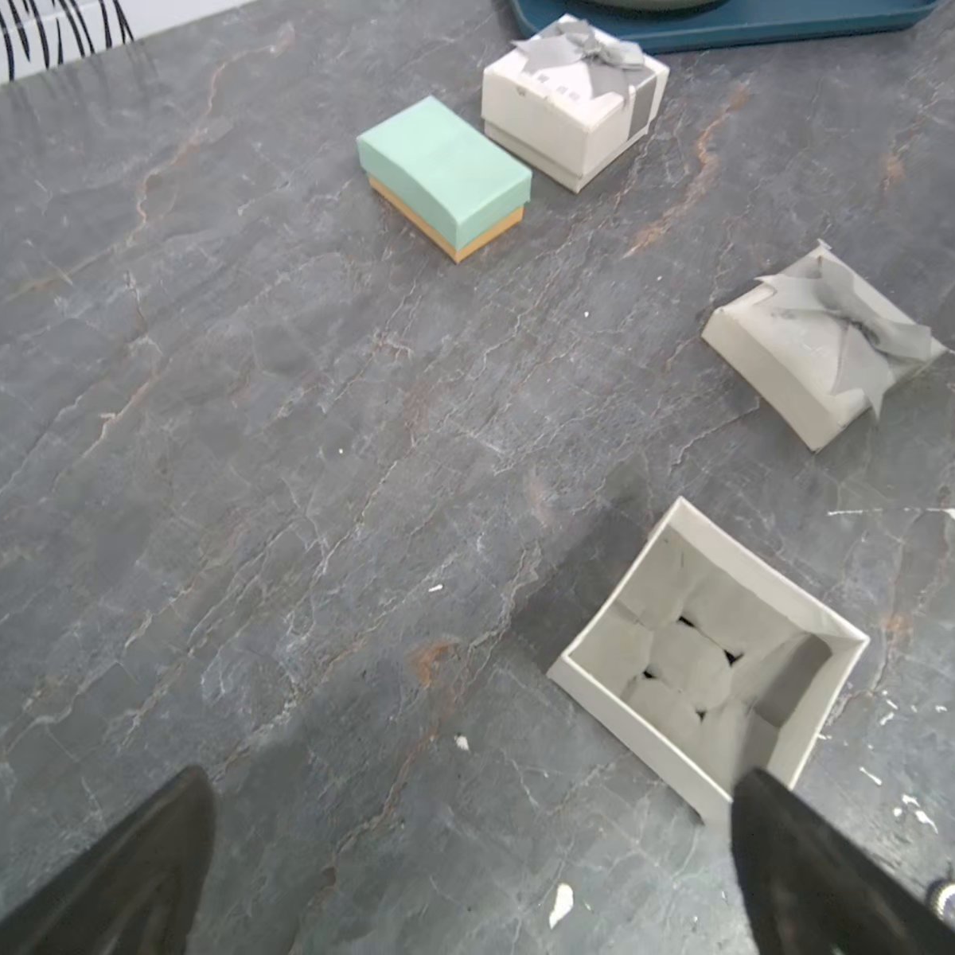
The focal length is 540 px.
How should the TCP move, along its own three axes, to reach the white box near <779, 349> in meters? Right: 0.136 metres / up: 0.029 metres / forward: 0.175 metres.
